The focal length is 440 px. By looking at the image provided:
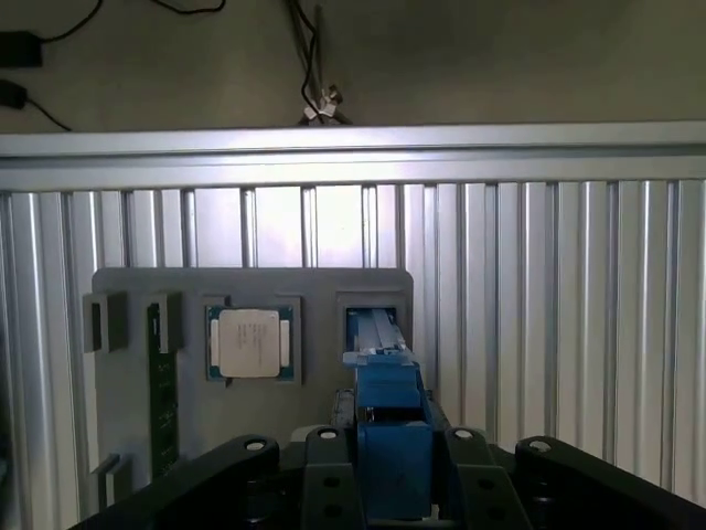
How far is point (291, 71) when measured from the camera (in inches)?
42.70

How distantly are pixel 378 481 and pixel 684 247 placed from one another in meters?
0.284

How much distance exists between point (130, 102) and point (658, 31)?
1.341 meters

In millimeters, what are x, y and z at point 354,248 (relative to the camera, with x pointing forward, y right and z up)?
(284, 1, 14)

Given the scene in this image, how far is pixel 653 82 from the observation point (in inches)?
42.74

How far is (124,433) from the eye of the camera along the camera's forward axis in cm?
28.1

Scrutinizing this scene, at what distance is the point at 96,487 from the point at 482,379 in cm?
25.4

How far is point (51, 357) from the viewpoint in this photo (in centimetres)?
28.6

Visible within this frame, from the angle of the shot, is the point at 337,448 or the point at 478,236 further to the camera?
the point at 478,236

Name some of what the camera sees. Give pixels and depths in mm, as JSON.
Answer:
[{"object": "memory stick", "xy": [161, 387], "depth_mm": 265}, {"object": "square CPU chip", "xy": [250, 342], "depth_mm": 265}, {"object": "blue carrier", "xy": [387, 424], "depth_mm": 115}]

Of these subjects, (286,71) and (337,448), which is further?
(286,71)

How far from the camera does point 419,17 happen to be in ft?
3.533

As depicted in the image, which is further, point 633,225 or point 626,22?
point 626,22

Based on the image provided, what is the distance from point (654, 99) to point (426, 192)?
1.142m

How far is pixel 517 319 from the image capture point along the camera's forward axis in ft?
0.941

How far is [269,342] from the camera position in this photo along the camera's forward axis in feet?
0.870

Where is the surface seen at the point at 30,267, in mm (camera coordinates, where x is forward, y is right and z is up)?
(283, -212, 1)

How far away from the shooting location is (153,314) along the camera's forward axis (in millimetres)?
256
